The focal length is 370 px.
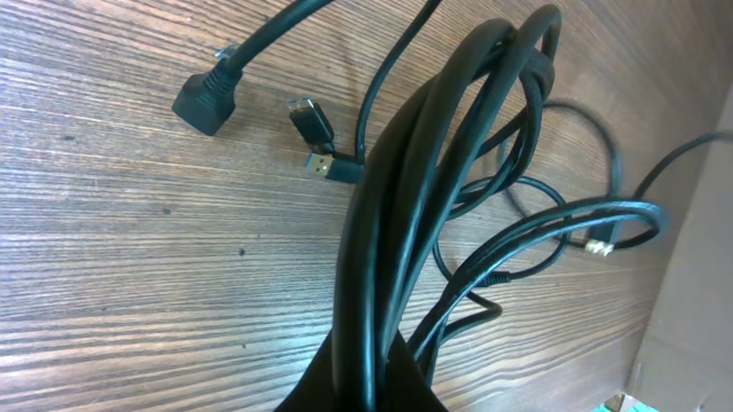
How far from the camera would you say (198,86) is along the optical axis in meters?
0.156

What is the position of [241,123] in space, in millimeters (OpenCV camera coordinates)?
(-63, -42, 185)

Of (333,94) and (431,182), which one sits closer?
(431,182)

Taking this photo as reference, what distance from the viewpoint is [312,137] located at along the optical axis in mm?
197

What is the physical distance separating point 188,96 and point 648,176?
0.629m

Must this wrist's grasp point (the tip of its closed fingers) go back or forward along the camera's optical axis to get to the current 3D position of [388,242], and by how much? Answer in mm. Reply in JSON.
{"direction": "back", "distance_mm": 26}

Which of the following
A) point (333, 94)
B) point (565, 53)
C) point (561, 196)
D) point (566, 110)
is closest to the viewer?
point (333, 94)

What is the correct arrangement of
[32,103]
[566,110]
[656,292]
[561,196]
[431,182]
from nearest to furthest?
[431,182] < [32,103] < [566,110] < [561,196] < [656,292]

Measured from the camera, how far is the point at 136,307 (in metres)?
0.177

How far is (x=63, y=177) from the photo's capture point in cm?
14.9

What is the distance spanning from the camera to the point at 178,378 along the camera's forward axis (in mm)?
197

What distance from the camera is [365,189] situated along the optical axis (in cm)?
7.0

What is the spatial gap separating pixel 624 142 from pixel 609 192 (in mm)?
66

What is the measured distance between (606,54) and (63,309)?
489 millimetres

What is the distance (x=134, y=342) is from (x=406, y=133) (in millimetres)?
181

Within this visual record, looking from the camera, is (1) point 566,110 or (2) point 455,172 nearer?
(2) point 455,172

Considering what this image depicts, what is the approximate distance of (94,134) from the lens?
152 millimetres

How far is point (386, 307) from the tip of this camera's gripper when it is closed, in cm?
3.2

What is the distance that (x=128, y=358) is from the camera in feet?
0.592

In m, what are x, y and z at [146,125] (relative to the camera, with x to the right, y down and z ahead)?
(-0.097, -0.036, 0.162)

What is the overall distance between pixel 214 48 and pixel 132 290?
0.393 feet

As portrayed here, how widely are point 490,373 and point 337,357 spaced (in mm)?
400

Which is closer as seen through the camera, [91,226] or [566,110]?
[91,226]

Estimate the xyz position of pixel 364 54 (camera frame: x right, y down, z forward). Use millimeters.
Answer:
(-2, -90, 217)

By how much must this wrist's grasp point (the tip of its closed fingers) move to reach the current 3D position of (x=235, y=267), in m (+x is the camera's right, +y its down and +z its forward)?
(-0.071, -0.001, 0.107)

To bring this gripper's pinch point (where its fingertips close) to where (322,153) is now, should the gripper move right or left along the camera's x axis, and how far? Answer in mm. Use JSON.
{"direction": "left", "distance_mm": 23}

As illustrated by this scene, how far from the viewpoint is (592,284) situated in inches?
20.36
